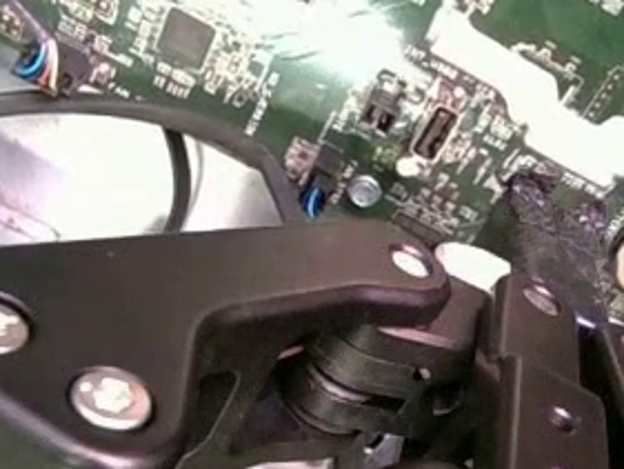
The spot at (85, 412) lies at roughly 0.071m from the camera.
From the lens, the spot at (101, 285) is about 0.086m away.
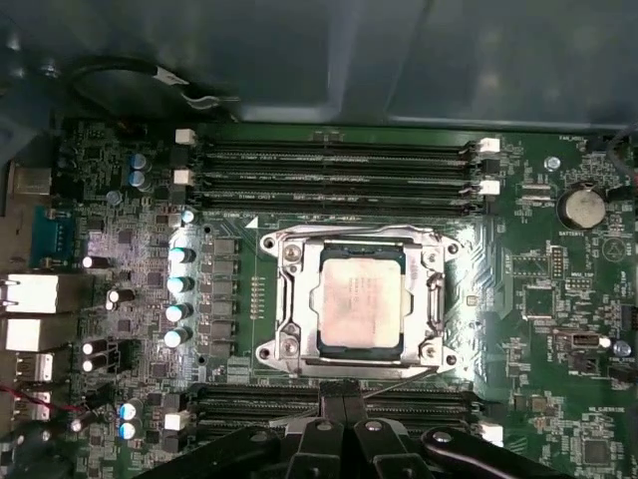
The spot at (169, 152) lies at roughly 0.206m from the camera.
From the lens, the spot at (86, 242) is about 0.202m away.
